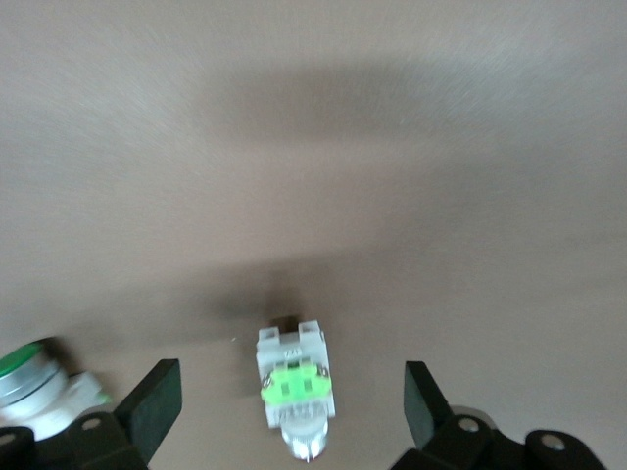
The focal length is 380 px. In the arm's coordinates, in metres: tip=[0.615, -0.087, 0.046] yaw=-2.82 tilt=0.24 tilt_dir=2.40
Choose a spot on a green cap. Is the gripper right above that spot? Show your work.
Green cap: at (21, 356)
Going straight down, the gripper lands at: (288, 340)
Gap right in the picture ≈ -0.133 m
Gap up in the picture ≈ 0.000 m
Picture right, in the arm's axes = (cos(yaw), sin(yaw)) = (cos(-2.82), sin(-2.82)) = (-0.949, -0.316)
Picture up, in the arm's axes = (-sin(yaw), cos(yaw)) = (0.316, -0.949)
Move = gap right * picture right + gap up * picture up = -0.133 * (-0.949, -0.316) + 0.000 * (0.316, -0.949) = (0.126, 0.042) m
Goal = tip + move = (0.615, -0.087) + (0.126, 0.042) = (0.741, -0.045) m
Distance to move = sqrt(0.126^2 + 0.042^2) = 0.133 m
Lined up (within 0.02 m)? 0.133 >= 0.02, so no
